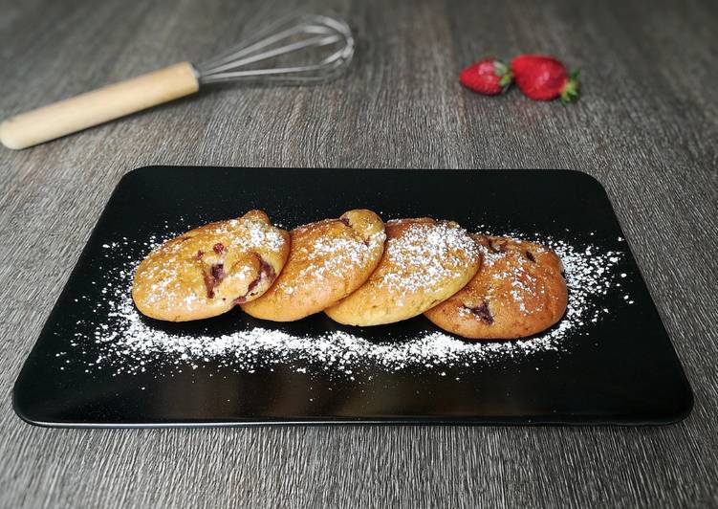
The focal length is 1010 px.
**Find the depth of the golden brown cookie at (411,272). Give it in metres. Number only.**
0.458

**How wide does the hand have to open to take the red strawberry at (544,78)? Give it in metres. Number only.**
0.030

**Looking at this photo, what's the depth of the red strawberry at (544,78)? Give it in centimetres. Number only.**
67.1

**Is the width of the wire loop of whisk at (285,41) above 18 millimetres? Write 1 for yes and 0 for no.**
1

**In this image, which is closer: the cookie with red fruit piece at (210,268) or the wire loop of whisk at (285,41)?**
cookie with red fruit piece

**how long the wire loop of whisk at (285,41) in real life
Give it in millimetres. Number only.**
115

